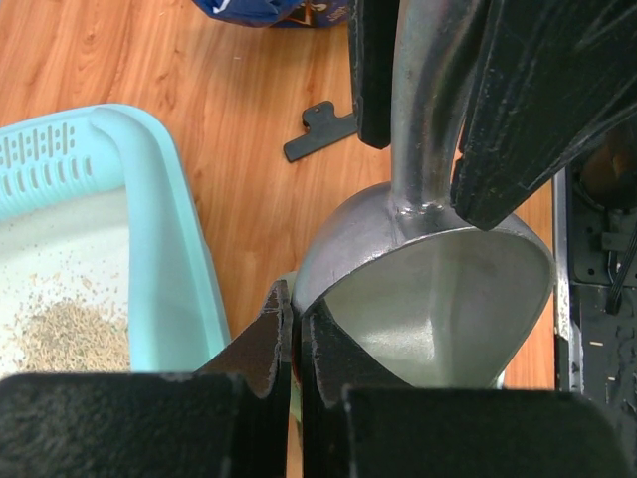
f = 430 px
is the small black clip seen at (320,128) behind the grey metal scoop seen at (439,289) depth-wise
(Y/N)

Y

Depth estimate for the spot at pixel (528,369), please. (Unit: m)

0.394 metres

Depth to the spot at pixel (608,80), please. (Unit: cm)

7.2 centimetres

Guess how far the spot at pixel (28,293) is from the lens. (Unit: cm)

45.0 centimetres

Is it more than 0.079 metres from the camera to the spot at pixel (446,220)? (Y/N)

Y

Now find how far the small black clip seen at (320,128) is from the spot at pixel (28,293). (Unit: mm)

364 millimetres

